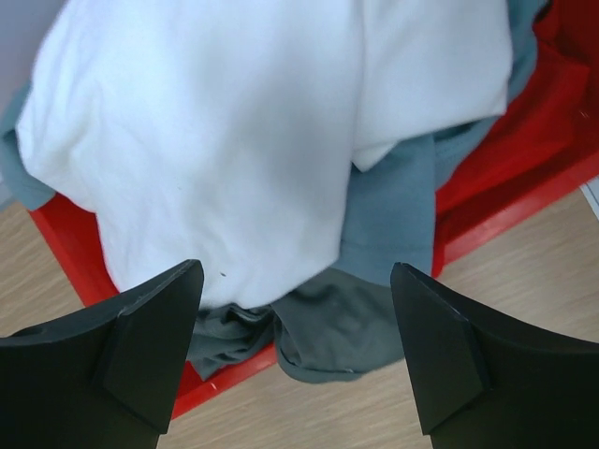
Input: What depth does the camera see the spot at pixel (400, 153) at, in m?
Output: The depth is 0.206 meters.
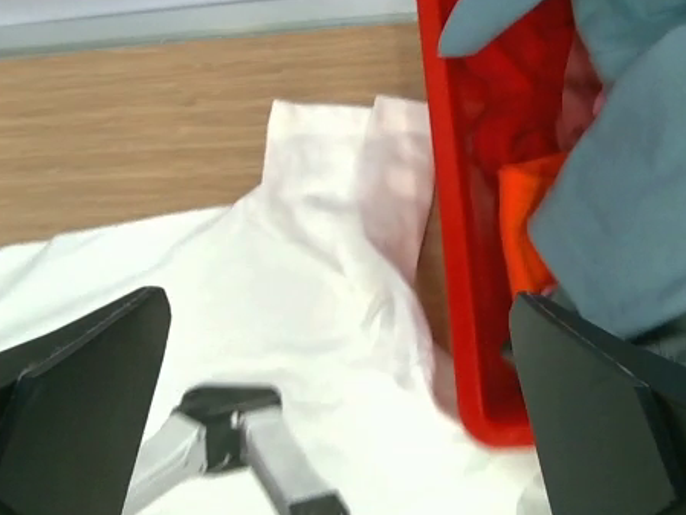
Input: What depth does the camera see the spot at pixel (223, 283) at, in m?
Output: The depth is 0.436 meters.
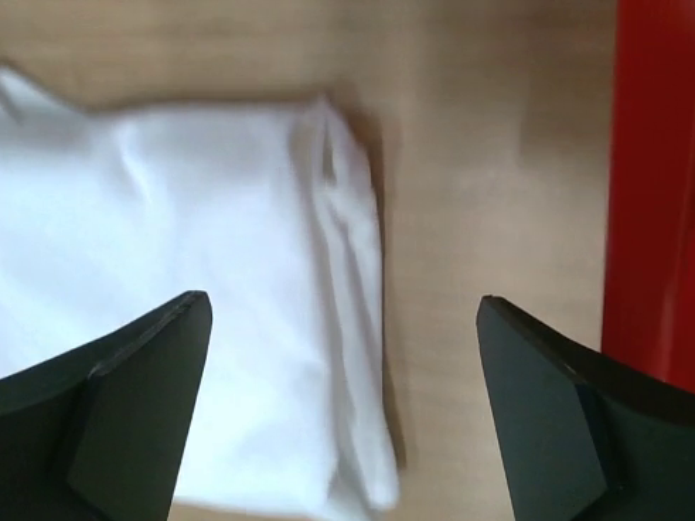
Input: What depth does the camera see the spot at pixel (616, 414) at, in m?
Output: The depth is 0.071 meters.
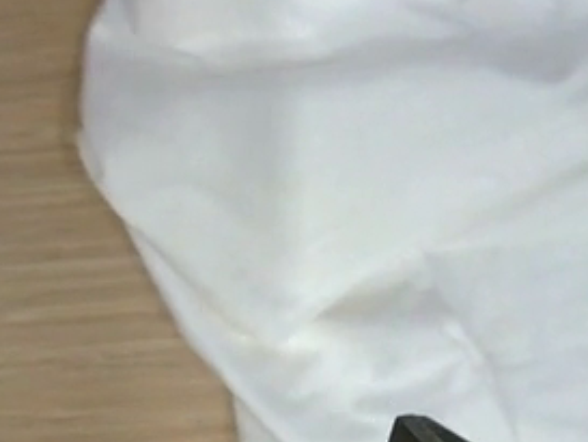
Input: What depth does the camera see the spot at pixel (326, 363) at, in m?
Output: The depth is 0.346 meters.
